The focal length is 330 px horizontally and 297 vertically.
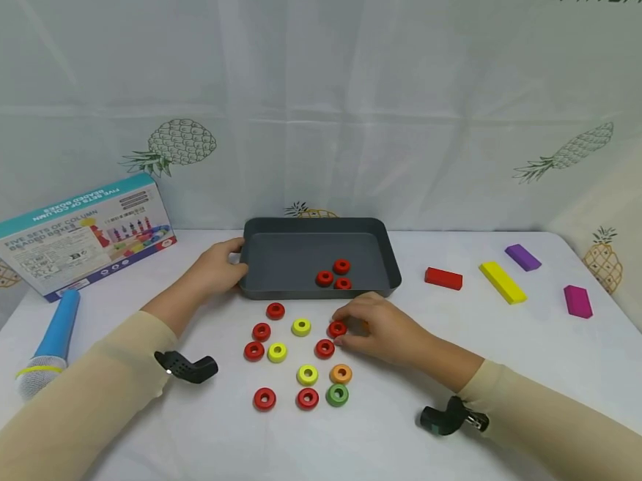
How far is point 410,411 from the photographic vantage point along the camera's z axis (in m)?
0.44

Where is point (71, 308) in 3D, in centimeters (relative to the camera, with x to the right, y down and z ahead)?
(-37.8, 11.5, 49.1)

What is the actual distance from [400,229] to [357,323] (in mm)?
273

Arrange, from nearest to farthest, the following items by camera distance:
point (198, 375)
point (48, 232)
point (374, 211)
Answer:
point (198, 375), point (48, 232), point (374, 211)

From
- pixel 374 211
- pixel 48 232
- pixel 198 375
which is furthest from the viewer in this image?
pixel 374 211

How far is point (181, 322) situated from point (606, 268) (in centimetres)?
73.2

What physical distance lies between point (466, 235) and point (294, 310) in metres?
0.40

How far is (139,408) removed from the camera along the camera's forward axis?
361 millimetres

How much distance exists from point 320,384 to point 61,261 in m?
0.43

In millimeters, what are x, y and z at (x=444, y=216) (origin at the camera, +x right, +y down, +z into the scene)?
(242, -52, 664)

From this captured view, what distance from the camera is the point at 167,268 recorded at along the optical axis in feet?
2.04

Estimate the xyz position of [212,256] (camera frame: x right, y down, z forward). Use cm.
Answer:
(-15.8, 2.7, 48.2)

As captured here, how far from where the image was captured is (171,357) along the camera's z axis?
392mm

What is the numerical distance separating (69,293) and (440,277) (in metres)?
0.62

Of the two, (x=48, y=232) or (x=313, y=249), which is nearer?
(x=48, y=232)

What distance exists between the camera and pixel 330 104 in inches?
16.78

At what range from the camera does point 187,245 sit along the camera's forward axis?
2.071ft

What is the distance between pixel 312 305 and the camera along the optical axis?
0.55m

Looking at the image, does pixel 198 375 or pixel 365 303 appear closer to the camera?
pixel 198 375

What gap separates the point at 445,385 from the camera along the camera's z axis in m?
0.41

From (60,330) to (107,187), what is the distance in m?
0.24

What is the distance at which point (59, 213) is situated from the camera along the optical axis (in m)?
0.44

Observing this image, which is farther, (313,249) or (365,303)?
(313,249)
